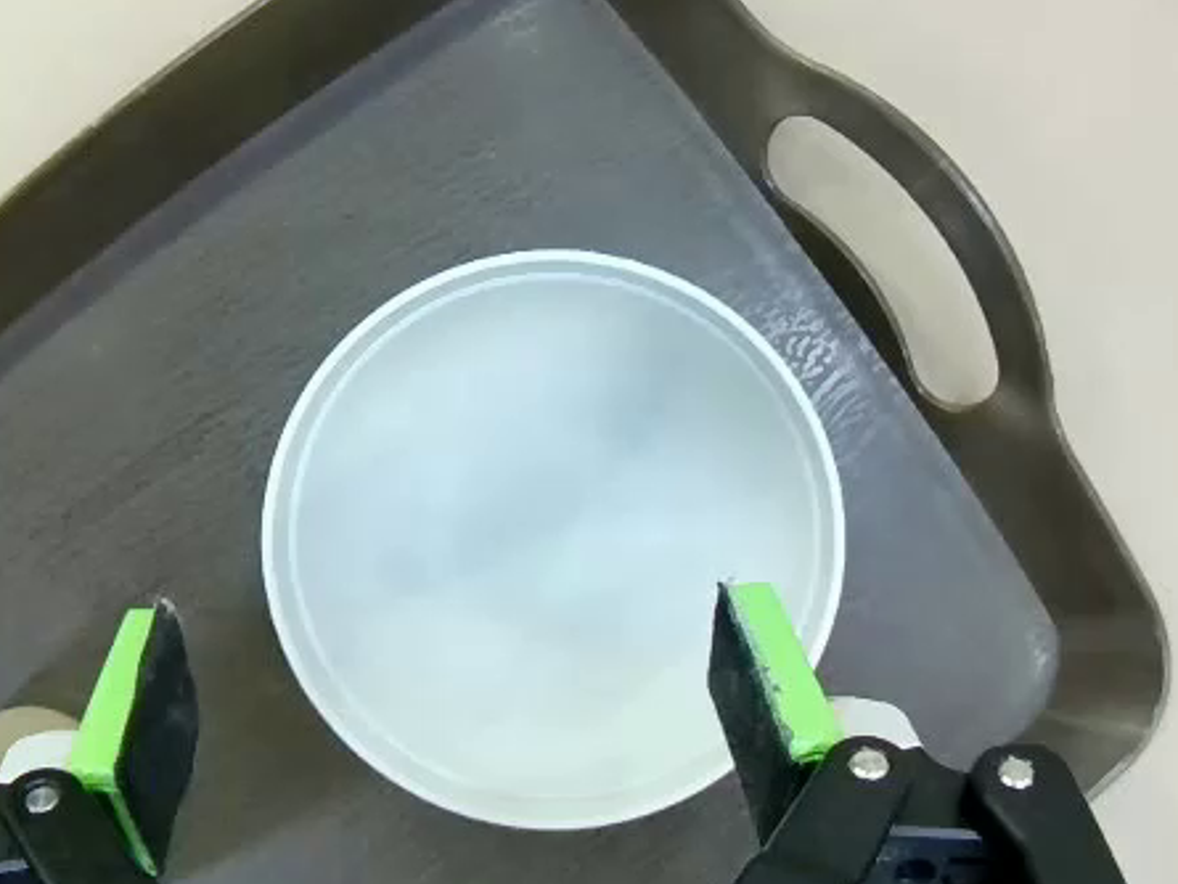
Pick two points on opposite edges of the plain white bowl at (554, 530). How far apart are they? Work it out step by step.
True span: about 11.4 cm
Edge pixels: (366, 758), (734, 314)
Span in pixels = sqrt((734 - 366)^2 + (758 - 314)^2) = 577 px
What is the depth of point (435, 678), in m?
0.200
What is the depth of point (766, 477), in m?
0.193
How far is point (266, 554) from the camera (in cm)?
18.4
